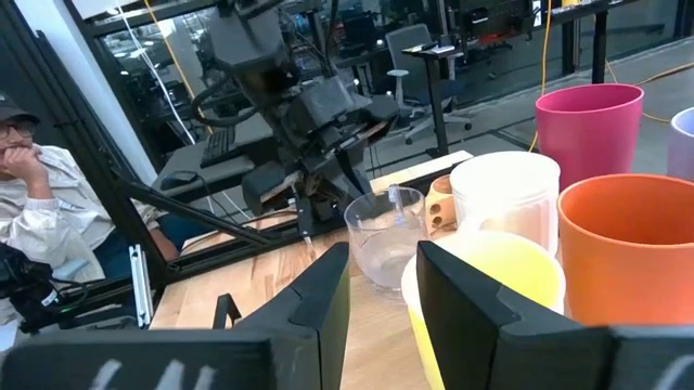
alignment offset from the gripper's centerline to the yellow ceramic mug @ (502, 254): 82 millimetres to the right, 56 millimetres down
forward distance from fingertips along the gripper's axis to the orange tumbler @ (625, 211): 116 millimetres
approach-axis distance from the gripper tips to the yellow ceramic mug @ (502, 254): 96 millimetres
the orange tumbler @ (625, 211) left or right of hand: right
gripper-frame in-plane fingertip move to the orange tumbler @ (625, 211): 168 millimetres to the right, 35 millimetres down
